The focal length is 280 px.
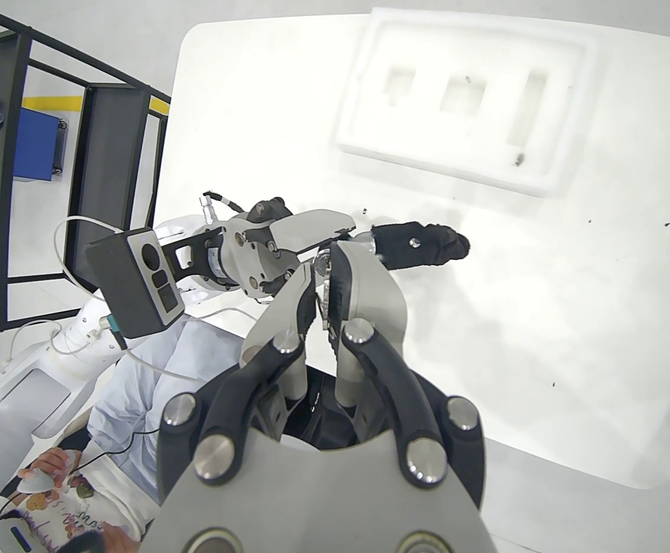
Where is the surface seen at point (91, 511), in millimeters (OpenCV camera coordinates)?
(-572, 556, 609)

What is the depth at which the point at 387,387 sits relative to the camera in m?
0.07

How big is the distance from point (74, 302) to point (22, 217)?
901 mm

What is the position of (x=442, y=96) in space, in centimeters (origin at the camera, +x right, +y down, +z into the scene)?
(14.9, -25.3, 37.7)

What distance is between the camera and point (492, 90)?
35.6 cm

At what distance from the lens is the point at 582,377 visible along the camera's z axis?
0.38m

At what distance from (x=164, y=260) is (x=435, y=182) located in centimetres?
37.6

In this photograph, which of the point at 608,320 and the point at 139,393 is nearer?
the point at 608,320

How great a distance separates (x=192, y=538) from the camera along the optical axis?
47mm

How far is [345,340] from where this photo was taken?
0.09m

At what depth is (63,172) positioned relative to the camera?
1.71 meters

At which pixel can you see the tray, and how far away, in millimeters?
(435, 153), 385 millimeters

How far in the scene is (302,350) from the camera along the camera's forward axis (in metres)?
0.09

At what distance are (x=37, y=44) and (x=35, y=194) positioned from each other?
118.3 centimetres

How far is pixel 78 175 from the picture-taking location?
103.5 cm

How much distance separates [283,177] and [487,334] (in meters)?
0.43

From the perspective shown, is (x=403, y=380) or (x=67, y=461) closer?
(x=403, y=380)

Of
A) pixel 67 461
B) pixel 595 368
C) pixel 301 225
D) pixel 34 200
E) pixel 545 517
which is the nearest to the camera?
pixel 301 225
